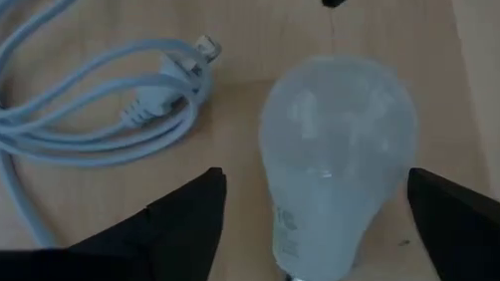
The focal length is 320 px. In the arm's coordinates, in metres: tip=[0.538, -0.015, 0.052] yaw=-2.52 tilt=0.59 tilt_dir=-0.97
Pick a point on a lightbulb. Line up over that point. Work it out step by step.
Lightbulb: at (338, 131)
Spot straight below the gripper: (318, 182)
Offset right in the picture ≈ 0.007 m
Offset up in the picture ≈ 0.016 m
Picture right, in the arm's axes = (cos(yaw), sin(yaw)) = (cos(-2.52), sin(-2.52)) = (-0.813, -0.582)
Picture up, in the arm's axes = (-sin(yaw), cos(yaw)) = (0.582, -0.813)
Move = offset right * picture right + offset up * picture up = 0.007 * (-0.813, -0.582) + 0.016 * (0.582, -0.813) = (0.004, -0.017) m
Target = tip + move = (0.538, -0.015) + (0.004, -0.017) = (0.542, -0.032) m
Distance to move = sqrt(0.004^2 + (-0.017)^2) = 0.017 m
Already lined up (within 0.02 m)? 0.017 < 0.02, so yes
